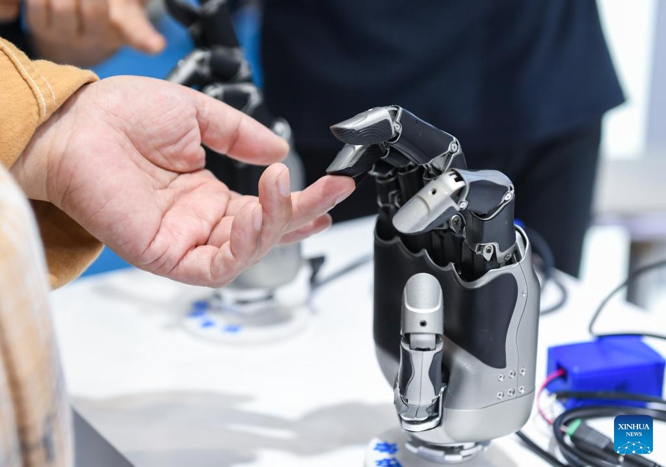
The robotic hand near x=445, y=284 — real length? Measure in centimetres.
19.1 cm
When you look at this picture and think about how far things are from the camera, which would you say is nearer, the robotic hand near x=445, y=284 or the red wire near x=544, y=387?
the robotic hand
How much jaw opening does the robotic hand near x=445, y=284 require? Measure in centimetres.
8.6 cm
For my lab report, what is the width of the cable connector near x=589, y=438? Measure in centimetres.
1.4 cm
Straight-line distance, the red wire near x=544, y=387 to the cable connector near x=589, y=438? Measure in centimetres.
7.1 cm
